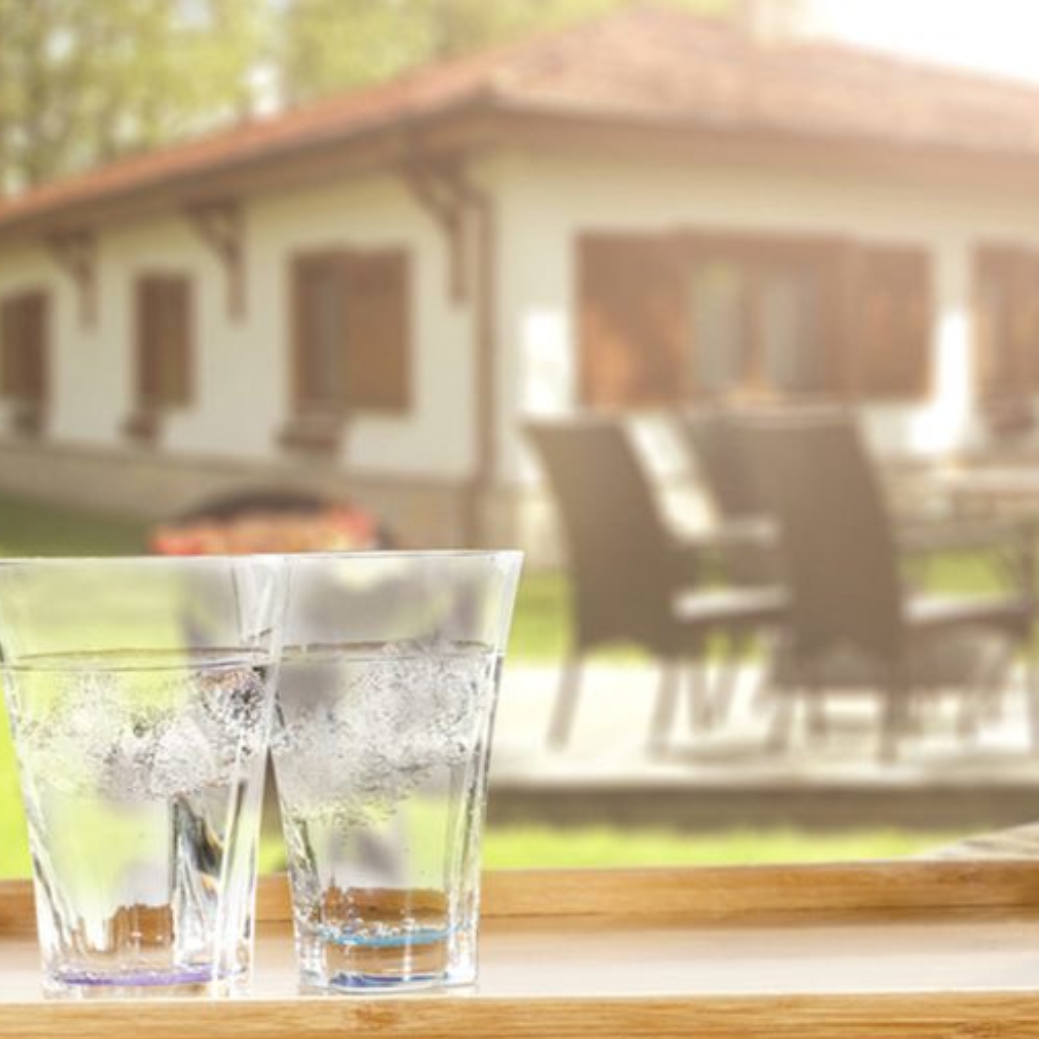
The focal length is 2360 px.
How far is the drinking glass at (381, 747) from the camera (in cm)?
81.2
